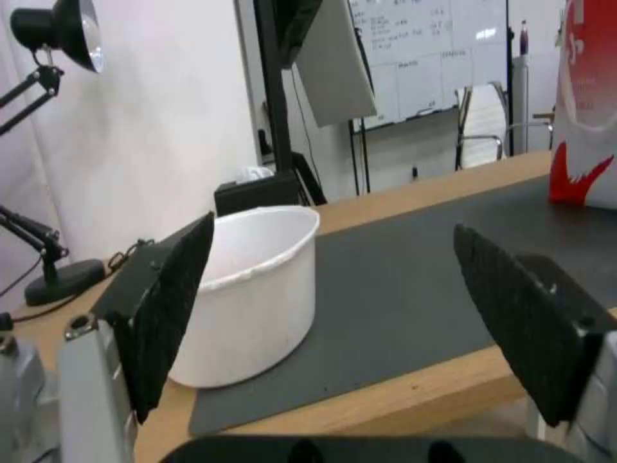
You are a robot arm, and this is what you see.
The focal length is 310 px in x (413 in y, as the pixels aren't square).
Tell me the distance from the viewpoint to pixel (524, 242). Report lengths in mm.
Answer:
452 millimetres.
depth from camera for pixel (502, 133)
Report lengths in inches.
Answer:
103.0 inches.
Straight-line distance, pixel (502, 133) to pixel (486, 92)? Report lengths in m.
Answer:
0.294 metres.
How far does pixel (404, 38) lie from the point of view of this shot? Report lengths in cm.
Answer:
287.9 centimetres.
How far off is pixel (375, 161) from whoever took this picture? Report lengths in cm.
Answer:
317.6 centimetres.
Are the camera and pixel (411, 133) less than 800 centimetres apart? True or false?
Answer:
True.
